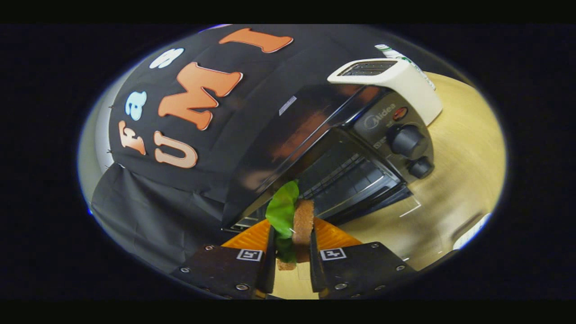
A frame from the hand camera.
What is the depth value of point (231, 95) (centimetres)? Answer in JSON.
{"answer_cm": 40.3}
Distance of point (224, 78) from camera < 69 cm? Answer in JSON.
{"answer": true}
From the viewpoint of this shot, is point (182, 108) under 18 cm away? Answer in JSON.
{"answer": false}
Taking depth into account, what's the distance between point (182, 108) and point (281, 255) (centimetres)? Answer in JSON.
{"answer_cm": 51.2}
